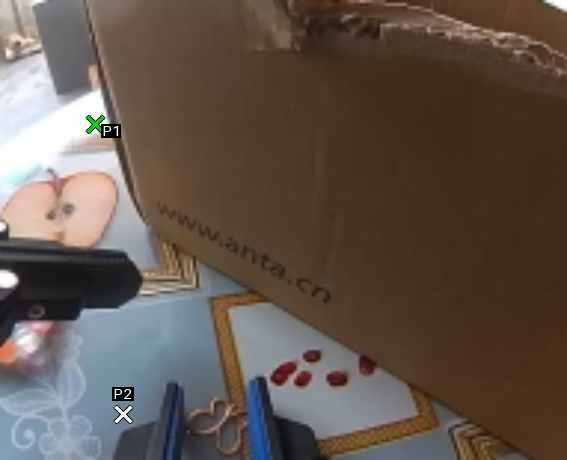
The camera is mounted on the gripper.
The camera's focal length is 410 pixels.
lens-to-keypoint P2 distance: 13 centimeters.
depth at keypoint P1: 28 centimeters.
